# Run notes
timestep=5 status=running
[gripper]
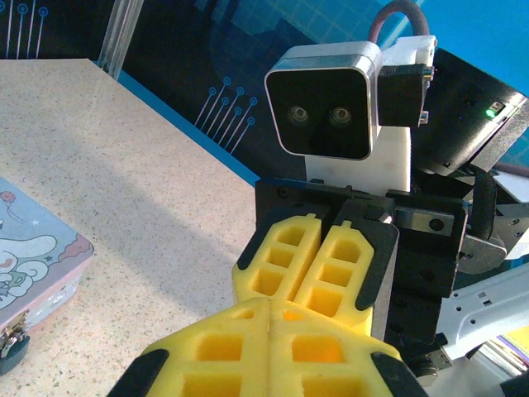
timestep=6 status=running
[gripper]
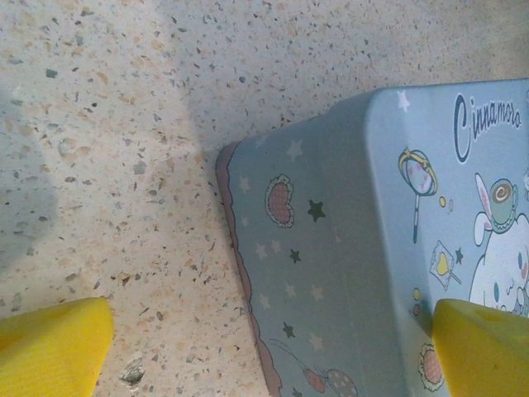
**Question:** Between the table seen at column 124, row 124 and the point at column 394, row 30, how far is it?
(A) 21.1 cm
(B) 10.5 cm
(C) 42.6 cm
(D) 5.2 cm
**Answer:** (A) 21.1 cm

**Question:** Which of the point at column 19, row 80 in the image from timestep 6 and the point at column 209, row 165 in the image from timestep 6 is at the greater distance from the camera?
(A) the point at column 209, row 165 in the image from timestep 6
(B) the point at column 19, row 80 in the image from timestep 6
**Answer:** (A) the point at column 209, row 165 in the image from timestep 6

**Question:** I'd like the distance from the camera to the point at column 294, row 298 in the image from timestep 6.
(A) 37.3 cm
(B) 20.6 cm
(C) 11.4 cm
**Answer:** (C) 11.4 cm

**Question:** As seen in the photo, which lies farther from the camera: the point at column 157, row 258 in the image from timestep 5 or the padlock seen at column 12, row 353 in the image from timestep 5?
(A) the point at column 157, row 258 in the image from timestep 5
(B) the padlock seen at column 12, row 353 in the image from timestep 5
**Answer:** (A) the point at column 157, row 258 in the image from timestep 5

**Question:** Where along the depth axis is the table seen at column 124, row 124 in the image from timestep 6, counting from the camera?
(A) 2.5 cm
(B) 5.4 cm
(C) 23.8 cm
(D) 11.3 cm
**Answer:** (D) 11.3 cm

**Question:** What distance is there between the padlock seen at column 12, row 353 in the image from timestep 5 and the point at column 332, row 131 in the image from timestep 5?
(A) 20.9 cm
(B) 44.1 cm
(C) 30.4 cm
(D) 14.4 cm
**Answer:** (C) 30.4 cm

